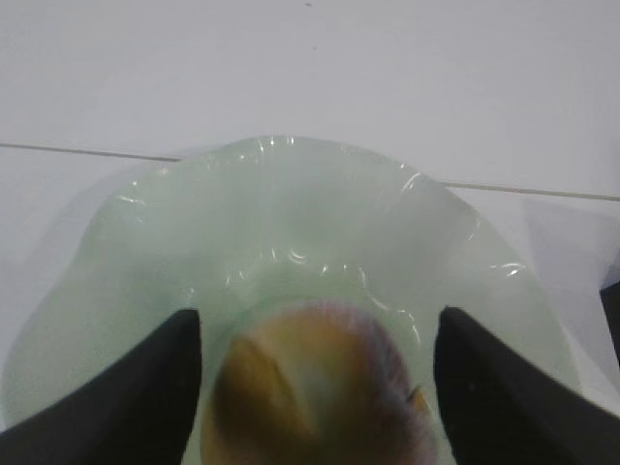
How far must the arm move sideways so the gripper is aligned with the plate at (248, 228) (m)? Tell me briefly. Probably 0.035 m left.
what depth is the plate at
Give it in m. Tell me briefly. It's roughly 0.242 m from the lens.
